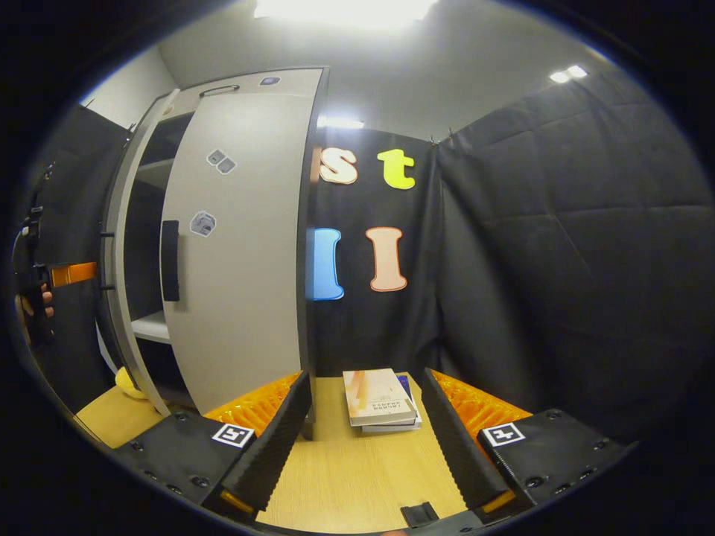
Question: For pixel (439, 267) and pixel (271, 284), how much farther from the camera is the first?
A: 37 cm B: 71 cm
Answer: B

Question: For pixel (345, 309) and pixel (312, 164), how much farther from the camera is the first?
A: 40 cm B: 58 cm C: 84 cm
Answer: B

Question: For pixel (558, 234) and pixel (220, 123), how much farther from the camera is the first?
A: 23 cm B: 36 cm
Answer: A

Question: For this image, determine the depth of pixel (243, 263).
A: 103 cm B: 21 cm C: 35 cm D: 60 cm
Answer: C

